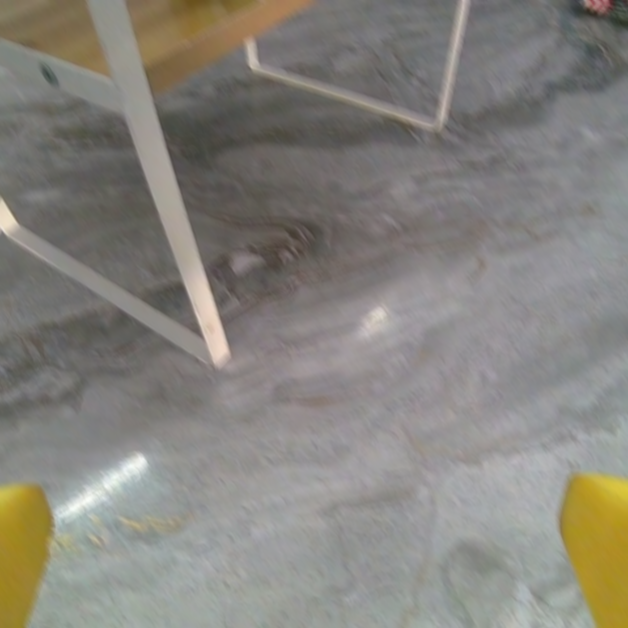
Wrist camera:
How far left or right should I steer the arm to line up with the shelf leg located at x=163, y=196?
left by 52 millimeters
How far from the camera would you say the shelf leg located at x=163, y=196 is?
roughly 195 millimeters
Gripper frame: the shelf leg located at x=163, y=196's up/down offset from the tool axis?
up by 28 millimeters
